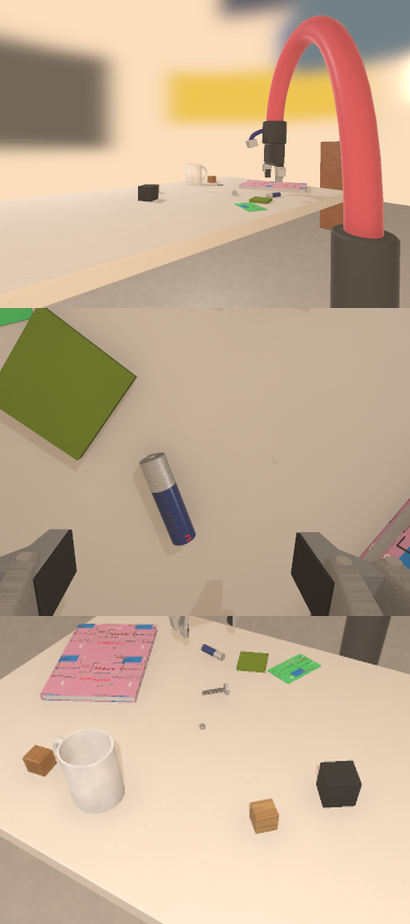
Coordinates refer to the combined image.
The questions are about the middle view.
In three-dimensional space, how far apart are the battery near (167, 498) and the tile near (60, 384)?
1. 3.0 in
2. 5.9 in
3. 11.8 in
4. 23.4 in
1
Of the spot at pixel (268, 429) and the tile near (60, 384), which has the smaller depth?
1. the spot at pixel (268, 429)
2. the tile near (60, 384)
2
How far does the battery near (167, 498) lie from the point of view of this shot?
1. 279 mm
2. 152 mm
2
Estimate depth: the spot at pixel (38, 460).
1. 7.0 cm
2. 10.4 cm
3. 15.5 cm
3
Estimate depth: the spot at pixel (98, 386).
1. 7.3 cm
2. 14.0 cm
2
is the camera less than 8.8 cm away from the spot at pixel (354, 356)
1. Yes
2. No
2
